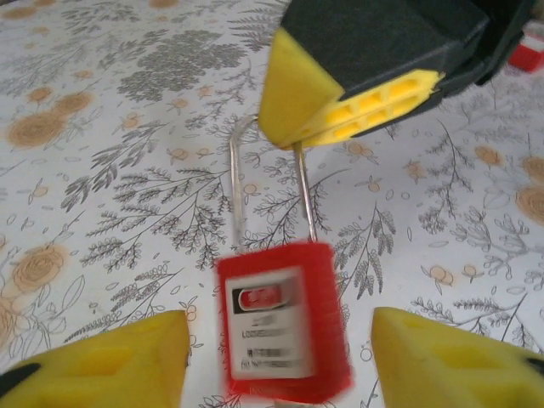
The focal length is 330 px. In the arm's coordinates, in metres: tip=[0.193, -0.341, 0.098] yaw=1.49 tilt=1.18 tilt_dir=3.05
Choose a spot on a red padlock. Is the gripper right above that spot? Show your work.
Red padlock: pixel (285, 327)
Going straight down, the gripper lands at: (281, 325)
Gap right in the image ~ 0.001 m
Gap up in the image ~ -0.001 m
Image right, in the arm's axes = (cos(yaw), sin(yaw)) = (cos(1.49), sin(1.49)) = (0.081, 0.997)
Image up, in the arm's axes = (-sin(yaw), cos(yaw)) = (-0.997, 0.081)
Move = gap right * image right + gap up * image up = 0.001 * (0.081, 0.997) + (-0.001) * (-0.997, 0.081) = (0.001, 0.001) m
Goal = tip + move = (0.193, -0.341) + (0.001, 0.001) = (0.194, -0.340) m
Length of the move = sqrt(0.001**2 + 0.001**2) = 0.001 m
Lined up (within 0.02 m)? 0.001 < 0.02, so yes
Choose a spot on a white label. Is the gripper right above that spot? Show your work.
White label: pixel (268, 323)
Going straight down, the gripper lands at: (281, 325)
Gap right in the image ~ -0.004 m
Gap up in the image ~ 0.001 m
Image right, in the arm's axes = (cos(yaw), sin(yaw)) = (cos(1.49), sin(1.49)) = (0.081, 0.997)
Image up, in the arm's axes = (-sin(yaw), cos(yaw)) = (-0.997, 0.081)
Move = gap right * image right + gap up * image up = -0.004 * (0.081, 0.997) + 0.001 * (-0.997, 0.081) = (-0.001, -0.004) m
Goal = tip + move = (0.193, -0.341) + (-0.001, -0.004) = (0.192, -0.345) m
Length of the move = sqrt((-0.001)**2 + (-0.004)**2) = 0.004 m
Lined up (within 0.02 m)? 0.004 < 0.02, so yes
